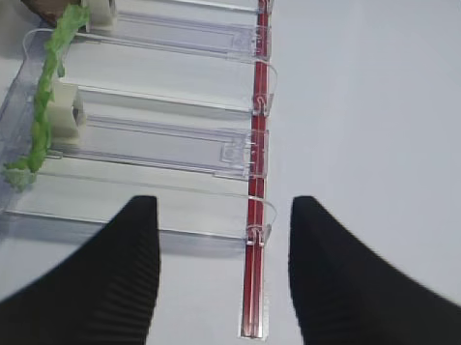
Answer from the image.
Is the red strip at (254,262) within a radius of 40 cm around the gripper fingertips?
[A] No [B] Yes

[B] Yes

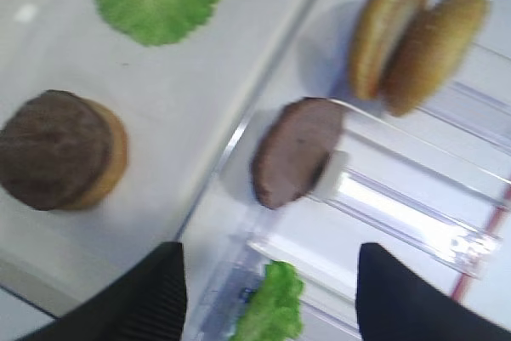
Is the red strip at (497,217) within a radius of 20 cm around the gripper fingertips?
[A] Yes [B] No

[B] No

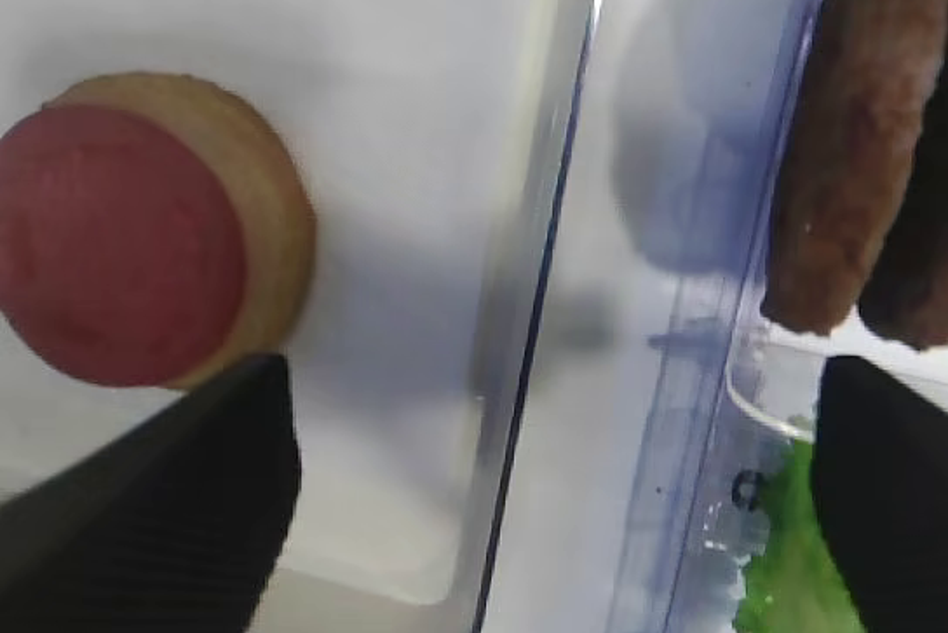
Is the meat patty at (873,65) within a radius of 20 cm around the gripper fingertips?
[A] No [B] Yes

[B] Yes

